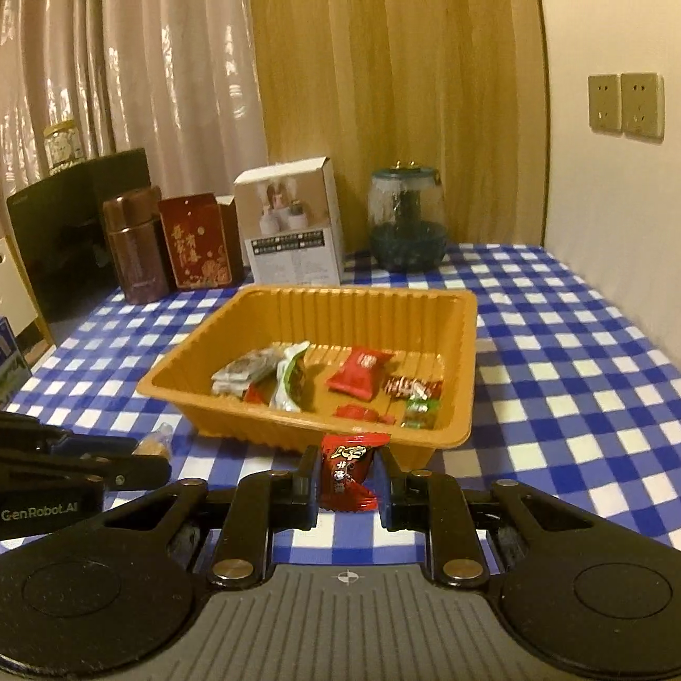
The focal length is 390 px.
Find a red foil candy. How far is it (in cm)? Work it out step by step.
Location: (349, 472)
Opposite edges: (352, 512), (355, 435)
Size in the image = sqrt((355 - 352)^2 + (512 - 435)^2) = 77 px
Real size ≈ 2.8 cm
Depth = focal length * real size / size in the image = 390 * 2.8 / 77 = 14.2 cm
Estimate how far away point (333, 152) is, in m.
0.60
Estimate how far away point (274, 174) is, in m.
0.50
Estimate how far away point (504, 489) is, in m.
0.08
